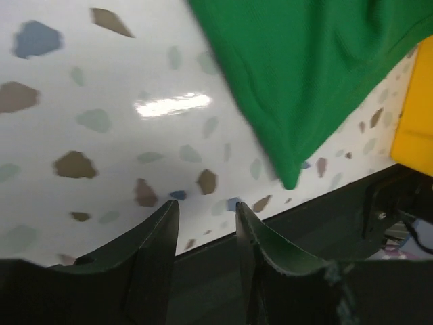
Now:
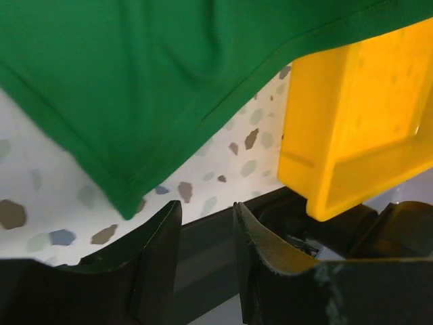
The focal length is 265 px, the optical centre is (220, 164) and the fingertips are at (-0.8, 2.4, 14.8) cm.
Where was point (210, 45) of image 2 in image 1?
[368, 28]
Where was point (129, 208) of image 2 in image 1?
[292, 178]
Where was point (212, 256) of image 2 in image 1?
[331, 229]
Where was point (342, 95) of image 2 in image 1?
out of view
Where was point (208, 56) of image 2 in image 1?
[365, 38]
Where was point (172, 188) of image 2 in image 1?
[313, 163]
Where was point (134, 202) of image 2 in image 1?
[296, 172]
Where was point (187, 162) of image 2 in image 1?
[328, 139]
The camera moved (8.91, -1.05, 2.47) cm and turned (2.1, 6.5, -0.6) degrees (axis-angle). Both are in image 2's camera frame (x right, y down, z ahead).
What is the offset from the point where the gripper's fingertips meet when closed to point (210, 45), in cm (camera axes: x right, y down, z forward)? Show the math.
Match in image 1: (368, 28)
Lens distortion: small
Corrected for the turn = (368, 28) rotated by (-2.1, -6.5, 0.6) degrees = (330, 48)
Shift in x = 330 - 210 = 120 px
Pixels from centre = 330 - 220 = 110 px
Depth = (focal length * move right - pixels from centre * move ahead) / shift = (265 * 8.91 - 110 * 2.47) / 120 = (2361.15 - 271.7) / 120 = 2089.45 / 120 = 17.4 cm
Right of the camera = (x - centre x) * depth / focal length = (210 - 220) * 17.4 / 265 = -0.7 cm
Down from the camera = (y - centre y) * depth / focal length = (45 - 164) * 17.4 / 265 = -7.8 cm
From the fingertips = (right, down, depth) - fingertips = (-0.7, -7.8, 17.4) - (-0.8, 2.4, 14.8) = (0.1, -10.2, 2.6) cm
Between the fingers? no
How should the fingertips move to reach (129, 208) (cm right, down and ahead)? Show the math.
Match in image 1: (292, 178)
Lens distortion: small
Corrected for the turn = (292, 178) rotated by (-2.1, -6.5, 0.6) degrees = (260, 188)
Shift in x = 260 - 129 = 131 px
Pixels from centre = 260 - 220 = 40 px
Depth = (focal length * move right - pixels from centre * move ahead) / shift = (265 * 8.91 - 40 * 2.47) / 131 = (2361.15 - 98.8) / 131 = 2262.35 / 131 = 17.3 cm
Right of the camera = (x - centre x) * depth / focal length = (129 - 220) * 17.3 / 265 = -5.9 cm
Down from the camera = (y - centre y) * depth / focal length = (208 - 164) * 17.3 / 265 = 2.9 cm
From the fingertips = (right, down, depth) - fingertips = (-5.9, 2.9, 17.3) - (-0.8, 2.4, 14.8) = (-5.1, 0.5, 2.5) cm
Between the fingers? no
